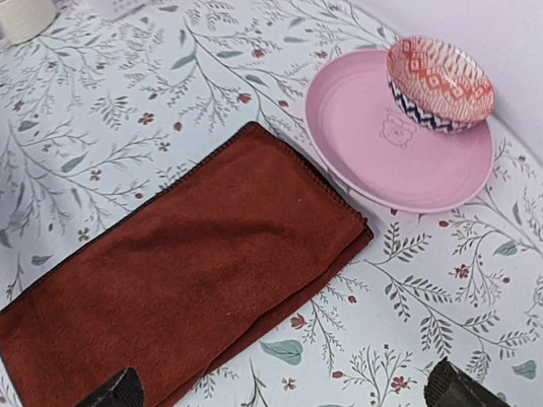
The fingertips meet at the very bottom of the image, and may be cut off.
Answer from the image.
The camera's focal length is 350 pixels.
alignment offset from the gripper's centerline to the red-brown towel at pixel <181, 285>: Left 78 millimetres, then down 73 millimetres.
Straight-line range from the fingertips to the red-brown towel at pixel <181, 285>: 181 millimetres.
